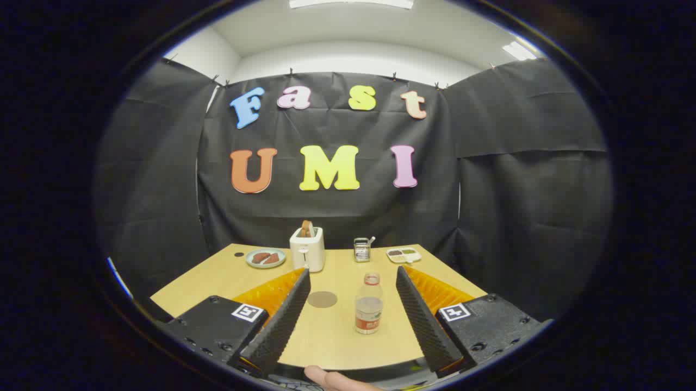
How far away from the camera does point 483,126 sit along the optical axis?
2.694 feet

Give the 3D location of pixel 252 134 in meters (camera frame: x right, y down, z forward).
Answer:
(-0.655, -0.508, 0.957)

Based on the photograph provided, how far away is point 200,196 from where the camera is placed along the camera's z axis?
0.894 meters

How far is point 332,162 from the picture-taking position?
1015 mm

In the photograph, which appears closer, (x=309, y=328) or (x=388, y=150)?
(x=309, y=328)

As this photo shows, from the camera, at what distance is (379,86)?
3.453 ft

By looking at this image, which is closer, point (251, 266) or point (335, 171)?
point (251, 266)

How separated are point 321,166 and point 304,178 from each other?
12.6 cm

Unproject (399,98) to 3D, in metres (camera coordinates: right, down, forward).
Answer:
(0.347, -0.876, 1.065)

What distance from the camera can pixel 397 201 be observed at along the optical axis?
105.2 cm

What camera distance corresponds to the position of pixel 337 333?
12.47 inches

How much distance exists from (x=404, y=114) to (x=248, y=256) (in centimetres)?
135.9

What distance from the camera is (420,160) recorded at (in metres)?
1.064

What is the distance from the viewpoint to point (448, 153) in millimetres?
1086

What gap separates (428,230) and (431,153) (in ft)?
1.952

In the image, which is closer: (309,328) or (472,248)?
(309,328)

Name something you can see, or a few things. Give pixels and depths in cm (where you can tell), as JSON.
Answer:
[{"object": "plate", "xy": [266, 265], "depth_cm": 63.8}, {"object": "round brown coaster", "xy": [322, 299], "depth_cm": 46.7}, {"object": "small clear bottle", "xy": [368, 304]}, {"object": "white toaster", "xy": [307, 248], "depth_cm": 63.0}, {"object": "small ribbed metallic cup", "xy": [361, 250], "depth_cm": 77.2}, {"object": "white compartment tray", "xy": [403, 254], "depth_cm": 78.0}]

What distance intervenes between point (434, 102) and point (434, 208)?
94.2 cm
